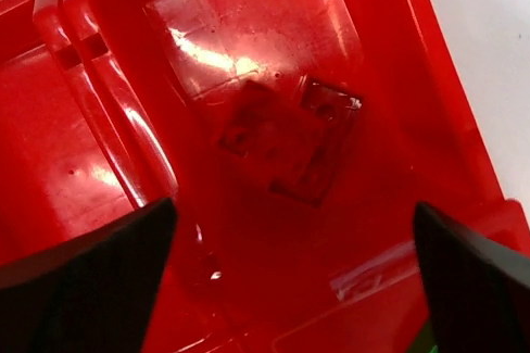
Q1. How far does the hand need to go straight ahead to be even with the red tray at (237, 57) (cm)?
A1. Still 10.1 centimeters.

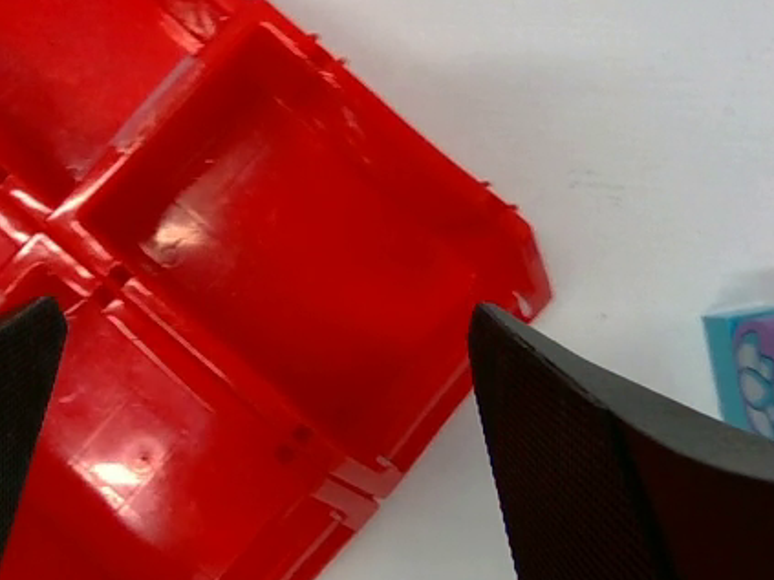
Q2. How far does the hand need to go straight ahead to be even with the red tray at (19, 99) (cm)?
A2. Still 18.8 centimeters.

